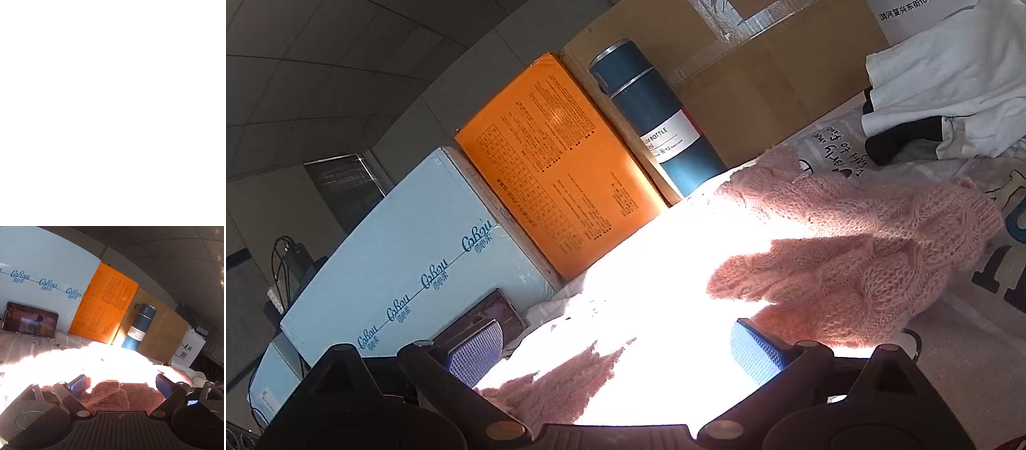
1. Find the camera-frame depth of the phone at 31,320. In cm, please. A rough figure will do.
29 cm
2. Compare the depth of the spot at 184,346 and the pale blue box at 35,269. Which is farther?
the spot at 184,346
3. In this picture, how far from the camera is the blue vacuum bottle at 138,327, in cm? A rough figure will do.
48 cm
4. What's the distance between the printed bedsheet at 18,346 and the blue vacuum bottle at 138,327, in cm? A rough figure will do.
40 cm
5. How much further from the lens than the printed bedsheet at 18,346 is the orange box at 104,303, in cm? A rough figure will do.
26 cm
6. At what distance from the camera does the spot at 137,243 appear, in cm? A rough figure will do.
255 cm
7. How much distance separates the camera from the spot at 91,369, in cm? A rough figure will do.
25 cm
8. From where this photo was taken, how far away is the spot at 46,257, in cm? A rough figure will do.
25 cm
